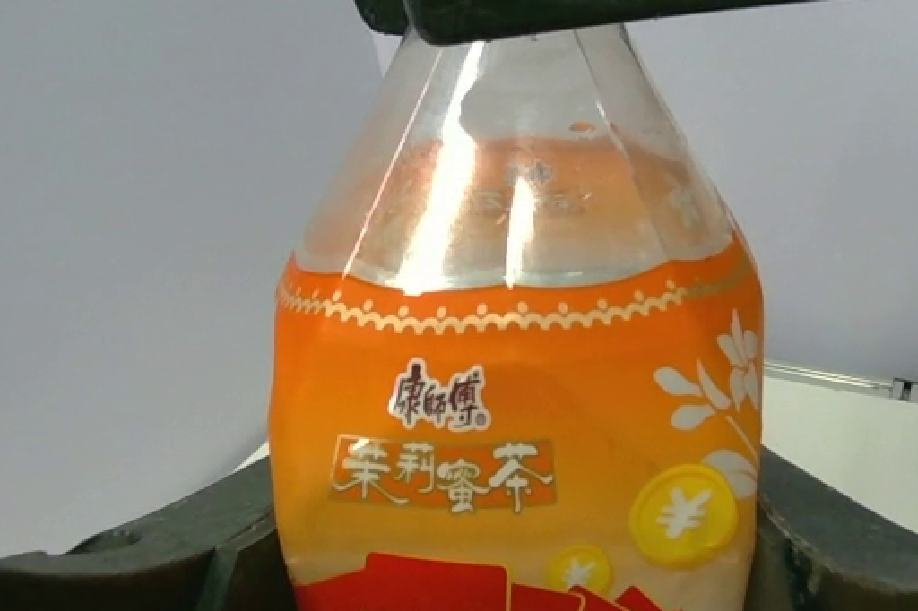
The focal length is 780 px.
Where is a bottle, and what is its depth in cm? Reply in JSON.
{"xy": [515, 407], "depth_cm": 7.9}
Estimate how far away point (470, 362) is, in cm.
7.9
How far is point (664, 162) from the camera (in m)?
0.090
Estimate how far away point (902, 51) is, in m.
0.714
